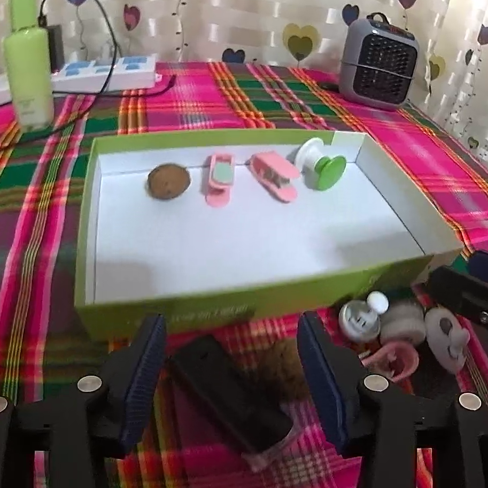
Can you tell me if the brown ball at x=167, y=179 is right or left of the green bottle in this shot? right
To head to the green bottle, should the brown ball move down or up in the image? up
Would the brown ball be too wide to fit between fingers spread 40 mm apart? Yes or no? no
